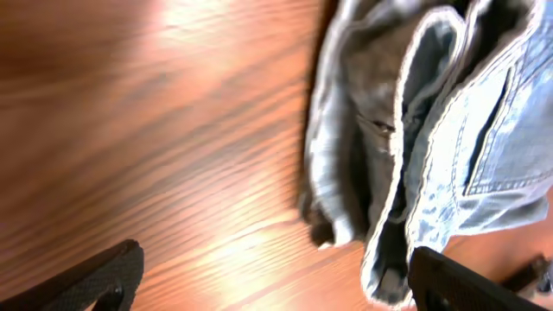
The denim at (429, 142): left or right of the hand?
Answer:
right
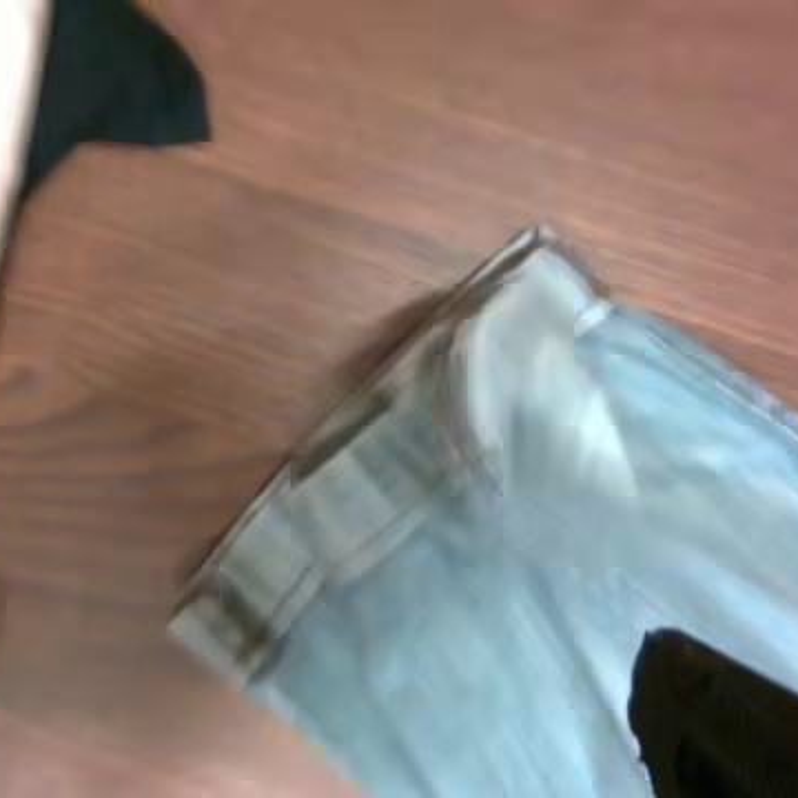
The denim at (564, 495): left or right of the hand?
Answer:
right
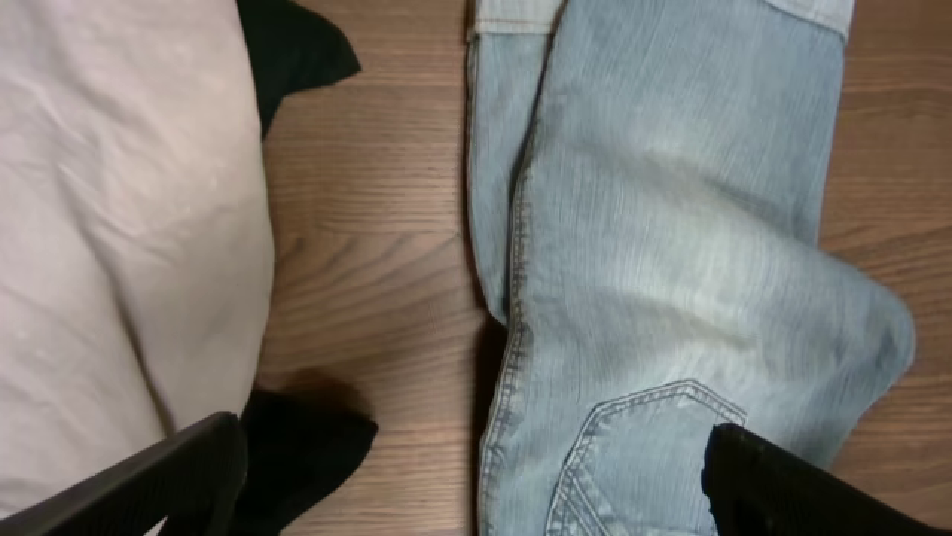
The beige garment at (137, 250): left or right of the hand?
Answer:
left
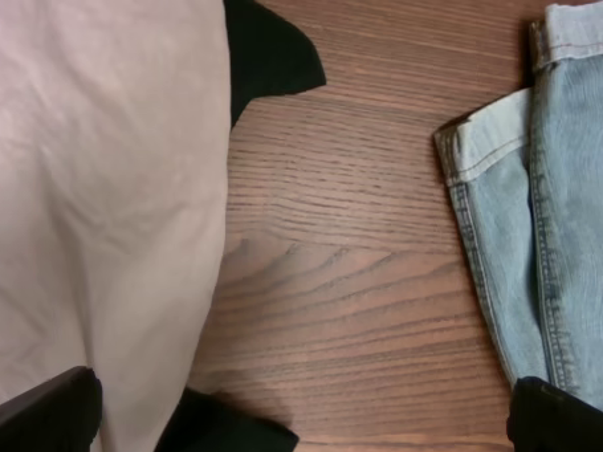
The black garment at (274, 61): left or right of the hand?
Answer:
left
